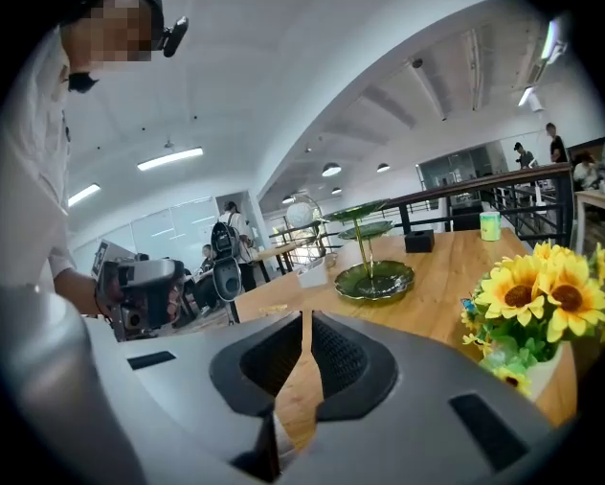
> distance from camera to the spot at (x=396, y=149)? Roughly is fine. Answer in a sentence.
The camera's distance to the spot at (x=396, y=149) comes out to 4.1 m.
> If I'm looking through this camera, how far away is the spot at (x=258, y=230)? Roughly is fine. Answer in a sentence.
The camera's distance to the spot at (x=258, y=230) comes out to 3.9 m.
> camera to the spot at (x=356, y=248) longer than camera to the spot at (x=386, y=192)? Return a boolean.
False
